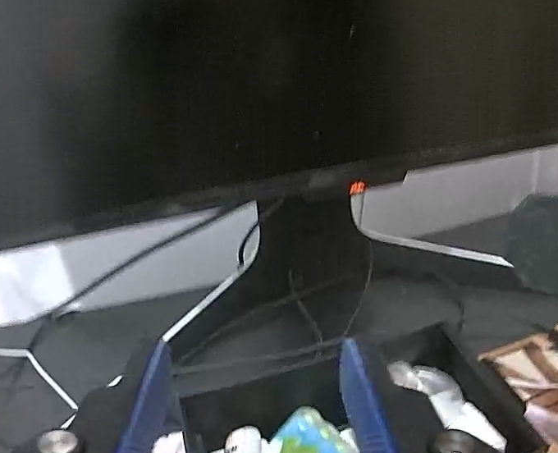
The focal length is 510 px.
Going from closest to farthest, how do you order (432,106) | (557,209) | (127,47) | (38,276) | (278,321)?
(557,209)
(127,47)
(432,106)
(278,321)
(38,276)

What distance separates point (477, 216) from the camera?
2.424 feet

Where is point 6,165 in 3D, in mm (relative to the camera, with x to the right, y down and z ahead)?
(-146, -33, 242)

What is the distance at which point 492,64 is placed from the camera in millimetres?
279

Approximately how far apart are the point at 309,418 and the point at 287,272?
206 millimetres

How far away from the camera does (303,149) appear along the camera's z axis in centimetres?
27.7

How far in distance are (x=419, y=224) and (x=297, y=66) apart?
502mm

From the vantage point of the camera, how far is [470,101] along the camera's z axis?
0.943ft

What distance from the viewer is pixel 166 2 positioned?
227 millimetres

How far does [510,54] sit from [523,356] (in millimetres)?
232

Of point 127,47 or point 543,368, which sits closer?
point 127,47

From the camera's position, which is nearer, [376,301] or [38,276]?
[376,301]

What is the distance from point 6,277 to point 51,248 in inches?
3.36

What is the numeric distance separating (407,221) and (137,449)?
25.54 inches

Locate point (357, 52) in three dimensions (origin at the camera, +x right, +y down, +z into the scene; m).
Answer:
(0.043, -0.094, 0.260)

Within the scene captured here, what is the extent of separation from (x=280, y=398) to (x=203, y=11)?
0.746ft

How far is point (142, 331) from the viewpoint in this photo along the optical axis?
0.458m

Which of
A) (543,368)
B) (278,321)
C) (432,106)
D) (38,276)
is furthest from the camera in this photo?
(38,276)

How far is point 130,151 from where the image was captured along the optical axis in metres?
0.256

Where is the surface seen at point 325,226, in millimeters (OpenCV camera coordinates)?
(44, 0, 477)

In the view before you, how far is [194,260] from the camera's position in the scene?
67.3 centimetres

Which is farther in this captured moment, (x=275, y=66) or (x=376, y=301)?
(x=376, y=301)

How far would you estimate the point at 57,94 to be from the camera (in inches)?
9.19
